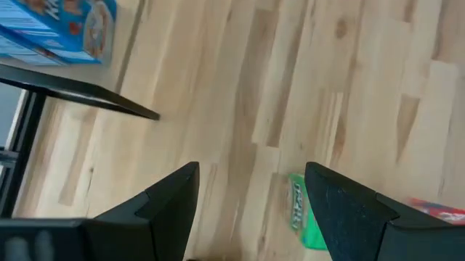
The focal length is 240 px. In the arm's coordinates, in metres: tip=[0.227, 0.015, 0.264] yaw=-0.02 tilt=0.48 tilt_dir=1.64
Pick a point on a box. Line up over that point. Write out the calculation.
Box: at (33, 15)
Where the gripper would land: (248, 166)
Gap right in the picture ≈ -0.236 m
Gap up in the picture ≈ 0.165 m
Picture right, in the arm's axes = (cos(yaw), sin(yaw)) = (cos(-0.02), sin(-0.02)) = (1.000, -0.020)
Picture up, in the arm's axes = (-sin(yaw), cos(yaw)) = (0.020, 1.000)
Move = gap right * picture right + gap up * picture up = -0.236 * (1.000, -0.020) + 0.165 * (0.020, 1.000) = (-0.233, 0.170) m
New position = tip + move = (0.227, 0.015) + (-0.233, 0.170) = (-0.006, 0.185) m
Length of the move = sqrt((-0.233)^2 + 0.170^2) = 0.288 m
Already lined up (within 0.02 m)? 0.288 >= 0.02, so no
